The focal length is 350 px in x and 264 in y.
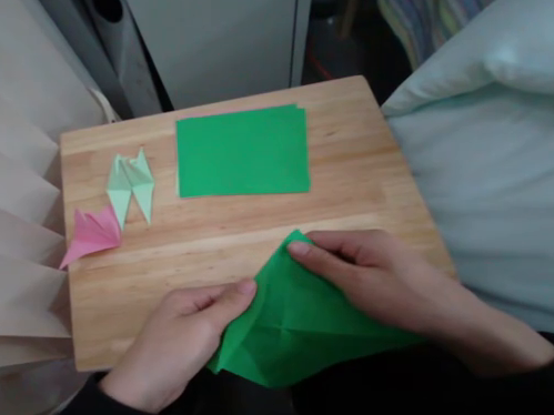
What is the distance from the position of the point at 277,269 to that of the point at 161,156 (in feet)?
0.907

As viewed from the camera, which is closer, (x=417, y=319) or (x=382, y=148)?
(x=417, y=319)

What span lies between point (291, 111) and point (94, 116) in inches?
13.53

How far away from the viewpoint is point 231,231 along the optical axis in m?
0.388

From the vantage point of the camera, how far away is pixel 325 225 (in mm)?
396

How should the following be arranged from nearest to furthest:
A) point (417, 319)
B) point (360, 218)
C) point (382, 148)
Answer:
point (417, 319) < point (360, 218) < point (382, 148)

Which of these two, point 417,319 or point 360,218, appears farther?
point 360,218

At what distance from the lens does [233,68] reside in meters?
0.705

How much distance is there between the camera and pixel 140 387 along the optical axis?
165 millimetres

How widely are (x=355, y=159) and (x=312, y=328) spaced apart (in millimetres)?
272

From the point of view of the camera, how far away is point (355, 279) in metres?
0.218

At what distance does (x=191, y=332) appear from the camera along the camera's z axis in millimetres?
192

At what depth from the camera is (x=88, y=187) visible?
1.360 feet

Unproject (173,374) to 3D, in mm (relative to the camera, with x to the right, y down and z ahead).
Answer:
(-58, 127, 176)

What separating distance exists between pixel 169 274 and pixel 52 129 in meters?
0.320

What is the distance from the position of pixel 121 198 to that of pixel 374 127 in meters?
0.313

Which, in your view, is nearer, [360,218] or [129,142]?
[360,218]

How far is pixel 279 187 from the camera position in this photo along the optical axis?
1.378ft

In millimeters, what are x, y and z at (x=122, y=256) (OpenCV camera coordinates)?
(-173, 71, 368)

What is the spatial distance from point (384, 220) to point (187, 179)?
0.228 metres

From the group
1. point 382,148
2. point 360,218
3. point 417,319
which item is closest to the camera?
point 417,319

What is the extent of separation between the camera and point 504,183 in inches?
15.10

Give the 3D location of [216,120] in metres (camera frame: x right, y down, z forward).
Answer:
(-0.078, -0.141, 0.467)
